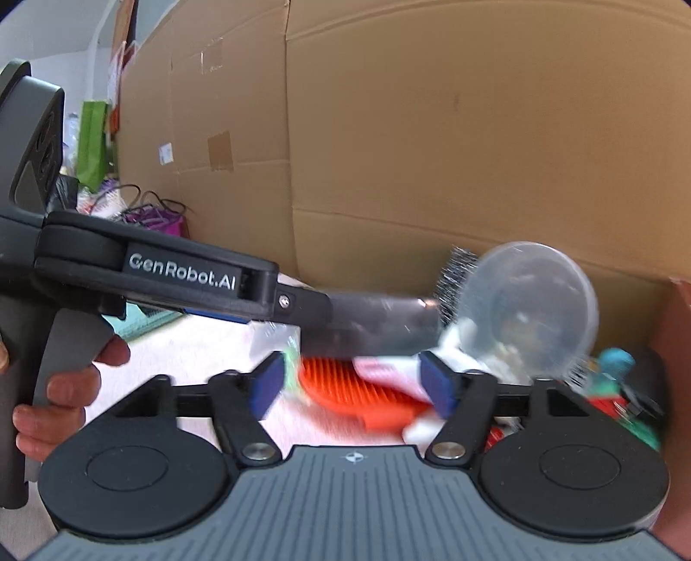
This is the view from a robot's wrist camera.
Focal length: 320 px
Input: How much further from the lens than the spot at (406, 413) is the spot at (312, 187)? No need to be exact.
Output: 21 cm
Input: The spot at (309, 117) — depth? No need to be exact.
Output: 35 cm
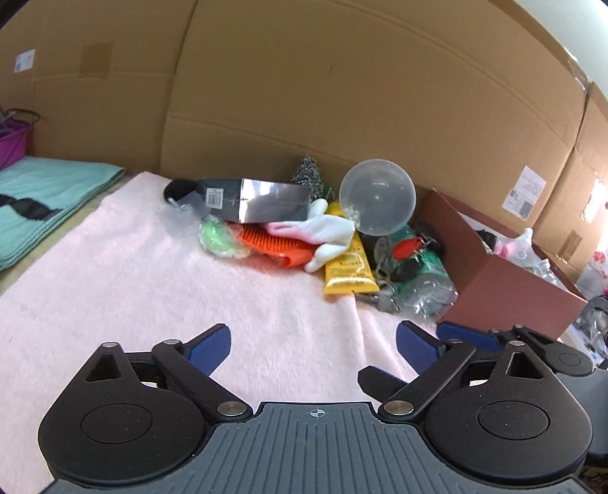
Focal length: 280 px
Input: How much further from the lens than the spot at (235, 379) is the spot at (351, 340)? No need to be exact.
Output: 6 cm
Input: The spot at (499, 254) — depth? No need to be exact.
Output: 36 cm
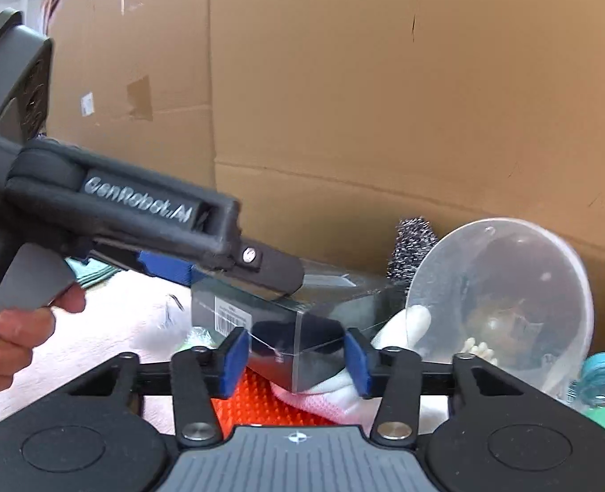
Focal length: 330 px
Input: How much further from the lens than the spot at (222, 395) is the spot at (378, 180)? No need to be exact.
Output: 21 cm
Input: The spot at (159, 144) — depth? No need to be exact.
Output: 43 cm
